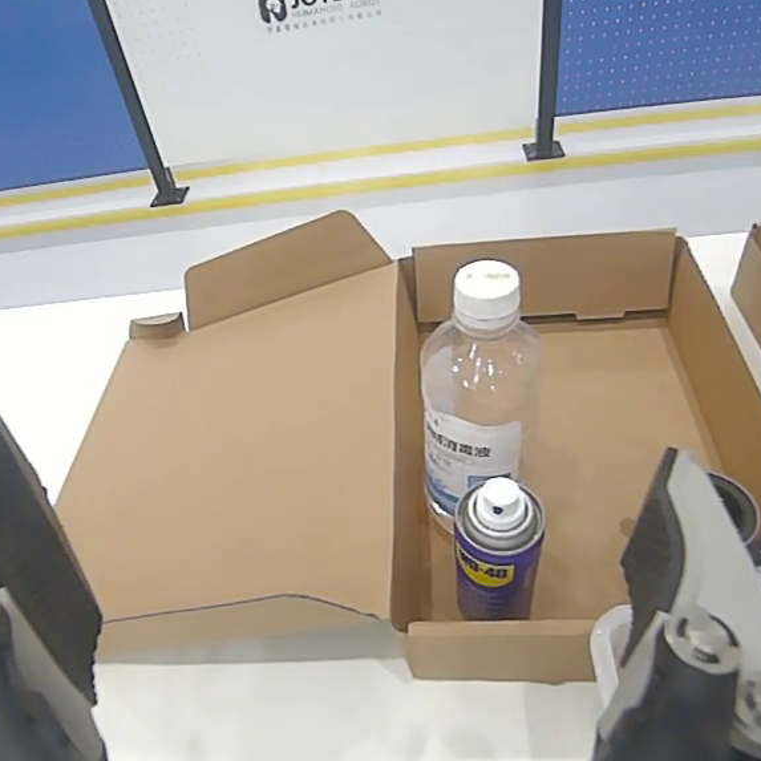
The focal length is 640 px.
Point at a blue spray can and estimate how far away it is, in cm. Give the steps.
Pixel: (500, 554)
Opposite edges: (456, 549), (541, 549)
Size in pixels = 541 - 456 = 85 px
True size: about 4.0 cm
Depth = focal length * true size / size in pixels = 640 * 4.0 / 85 = 30.1 cm
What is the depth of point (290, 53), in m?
2.201
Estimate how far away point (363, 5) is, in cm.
207.6
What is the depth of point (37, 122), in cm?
240.8
